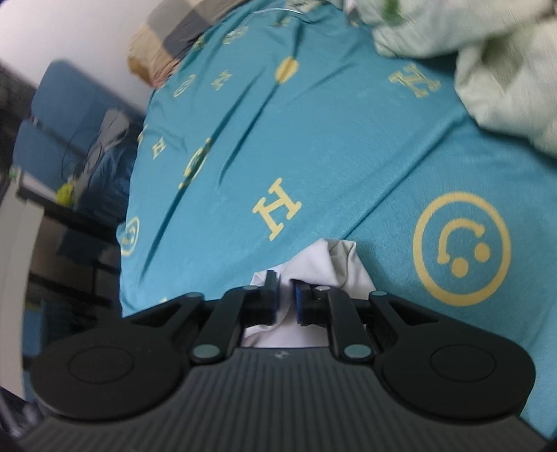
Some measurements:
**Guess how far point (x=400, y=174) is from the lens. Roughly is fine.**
Approximately 18 centimeters.

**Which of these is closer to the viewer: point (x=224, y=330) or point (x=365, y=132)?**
Point (x=224, y=330).

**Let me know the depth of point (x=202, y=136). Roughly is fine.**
Approximately 39 centimeters.

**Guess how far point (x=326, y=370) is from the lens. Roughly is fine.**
Approximately 5 centimeters.

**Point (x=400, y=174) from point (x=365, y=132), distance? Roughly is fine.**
Approximately 6 centimeters.

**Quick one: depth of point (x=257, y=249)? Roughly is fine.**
Approximately 23 centimeters.

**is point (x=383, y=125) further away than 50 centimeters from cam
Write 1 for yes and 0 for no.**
0

